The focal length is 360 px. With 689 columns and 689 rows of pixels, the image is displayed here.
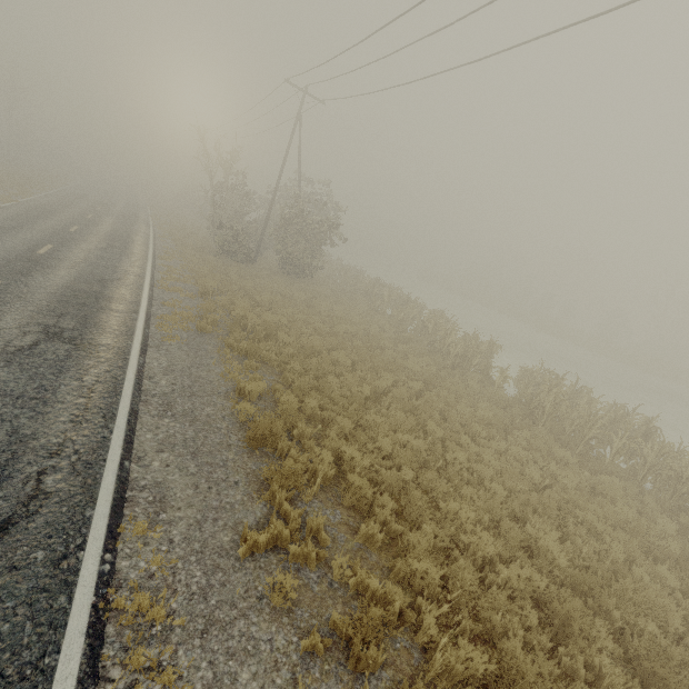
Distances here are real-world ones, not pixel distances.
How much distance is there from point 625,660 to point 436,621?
308 cm

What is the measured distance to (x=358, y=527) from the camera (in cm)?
611

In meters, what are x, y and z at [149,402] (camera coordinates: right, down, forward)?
(-4.03, 1.21, 7.31)

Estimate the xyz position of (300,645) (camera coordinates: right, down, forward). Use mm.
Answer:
(-504, 3455, 4069)

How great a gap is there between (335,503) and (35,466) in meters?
4.55

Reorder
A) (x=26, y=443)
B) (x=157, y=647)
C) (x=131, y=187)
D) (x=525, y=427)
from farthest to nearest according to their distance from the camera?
(x=131, y=187) → (x=525, y=427) → (x=26, y=443) → (x=157, y=647)

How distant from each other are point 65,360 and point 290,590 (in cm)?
659

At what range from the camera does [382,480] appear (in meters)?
7.34

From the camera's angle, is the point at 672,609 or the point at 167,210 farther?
the point at 167,210

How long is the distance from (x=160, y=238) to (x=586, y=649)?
93.5 ft

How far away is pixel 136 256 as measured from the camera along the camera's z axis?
57.8ft

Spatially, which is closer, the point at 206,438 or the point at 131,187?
the point at 206,438

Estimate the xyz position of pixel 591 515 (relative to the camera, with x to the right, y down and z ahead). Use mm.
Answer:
(5239, 3617, 7572)

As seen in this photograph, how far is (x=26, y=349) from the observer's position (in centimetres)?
736

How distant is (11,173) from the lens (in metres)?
29.6

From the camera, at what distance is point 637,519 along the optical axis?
8843 millimetres

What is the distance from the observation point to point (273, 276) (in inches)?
936

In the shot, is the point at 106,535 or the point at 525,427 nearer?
the point at 106,535

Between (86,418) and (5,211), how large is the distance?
19.3 metres

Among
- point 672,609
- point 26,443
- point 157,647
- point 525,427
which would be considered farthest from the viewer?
point 525,427

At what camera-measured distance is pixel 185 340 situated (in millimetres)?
10659
